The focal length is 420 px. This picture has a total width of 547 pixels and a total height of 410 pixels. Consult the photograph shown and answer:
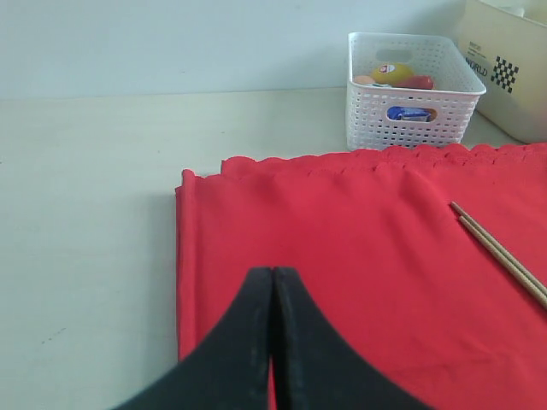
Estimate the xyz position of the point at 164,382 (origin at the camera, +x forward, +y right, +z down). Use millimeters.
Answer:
(64, -16, 30)

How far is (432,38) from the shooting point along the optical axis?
0.610 metres

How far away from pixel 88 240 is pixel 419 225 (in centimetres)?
30.4

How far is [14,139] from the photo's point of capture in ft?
1.734

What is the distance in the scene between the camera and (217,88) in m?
0.649

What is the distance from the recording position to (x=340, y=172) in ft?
1.504

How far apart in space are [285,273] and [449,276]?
27.7 centimetres

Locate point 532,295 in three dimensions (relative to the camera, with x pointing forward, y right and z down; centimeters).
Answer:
(32.9, 20.1, 8.5)

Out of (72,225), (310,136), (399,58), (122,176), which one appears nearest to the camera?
(72,225)

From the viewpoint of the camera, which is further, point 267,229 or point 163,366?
point 267,229

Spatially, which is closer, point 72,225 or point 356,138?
point 72,225

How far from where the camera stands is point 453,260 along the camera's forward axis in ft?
1.174

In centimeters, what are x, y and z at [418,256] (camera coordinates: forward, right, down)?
(36.1, 12.5, 6.0)

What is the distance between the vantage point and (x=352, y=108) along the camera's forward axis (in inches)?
19.09

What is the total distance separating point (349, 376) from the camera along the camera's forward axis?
68 millimetres

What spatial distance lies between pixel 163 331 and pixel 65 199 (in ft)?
0.667

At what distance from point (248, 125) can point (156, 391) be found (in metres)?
0.517

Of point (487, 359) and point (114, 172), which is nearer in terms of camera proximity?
point (487, 359)

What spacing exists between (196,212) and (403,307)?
0.195 metres

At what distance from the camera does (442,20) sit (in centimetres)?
64.0

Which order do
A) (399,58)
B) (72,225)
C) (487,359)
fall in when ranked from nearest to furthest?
(487,359)
(72,225)
(399,58)

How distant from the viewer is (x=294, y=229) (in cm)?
38.6

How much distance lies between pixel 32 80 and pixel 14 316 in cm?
40.3
